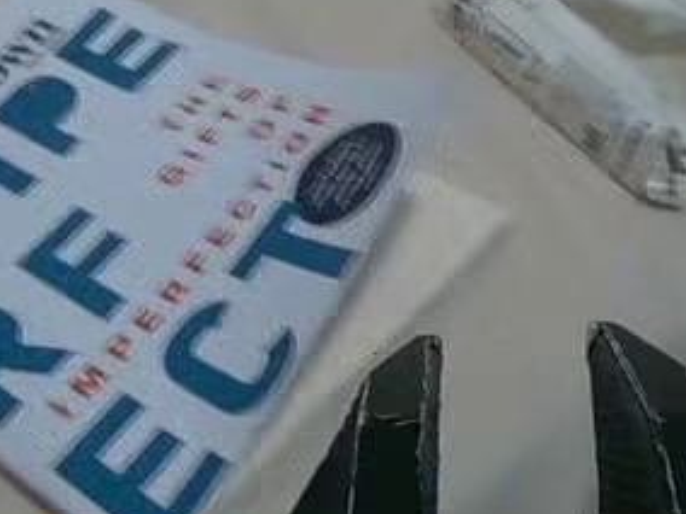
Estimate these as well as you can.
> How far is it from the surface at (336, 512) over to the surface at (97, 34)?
10.9 inches
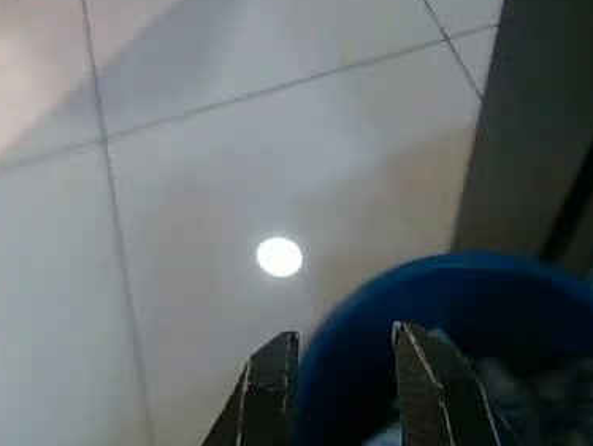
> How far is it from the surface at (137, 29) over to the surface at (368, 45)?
15.0 inches
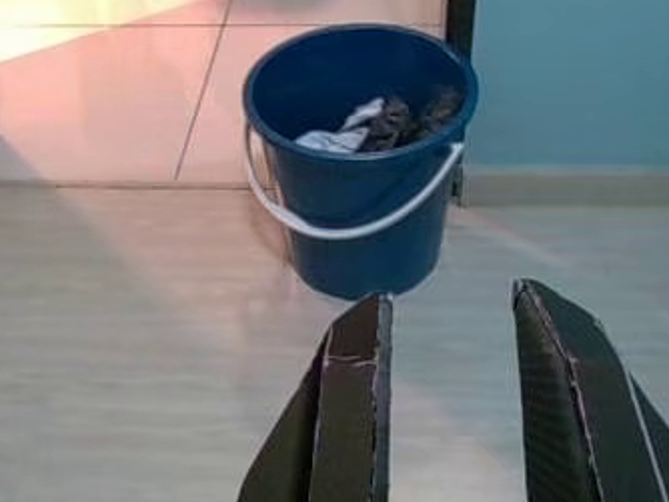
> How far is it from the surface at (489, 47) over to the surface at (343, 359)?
39.7 inches
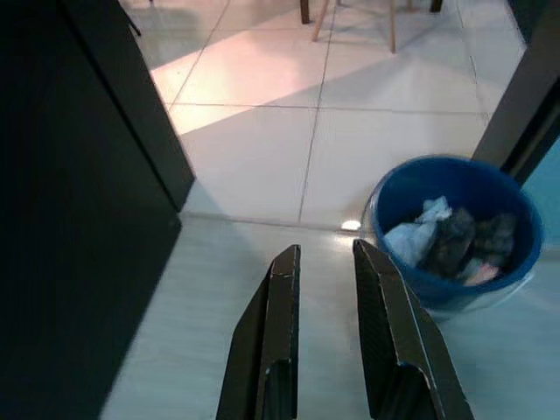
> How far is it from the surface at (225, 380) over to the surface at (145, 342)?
32.7 inches
